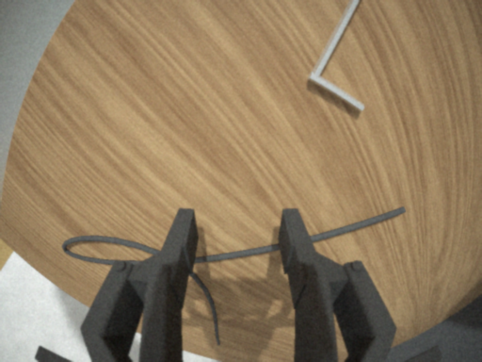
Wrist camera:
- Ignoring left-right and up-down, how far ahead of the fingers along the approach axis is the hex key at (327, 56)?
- 0.9 centimetres
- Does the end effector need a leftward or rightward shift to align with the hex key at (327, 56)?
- right
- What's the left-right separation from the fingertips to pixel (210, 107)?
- 1.1 centimetres to the left
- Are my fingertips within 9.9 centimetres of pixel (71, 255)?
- no
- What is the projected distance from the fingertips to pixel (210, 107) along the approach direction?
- 1.4 centimetres
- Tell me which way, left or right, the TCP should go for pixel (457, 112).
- right
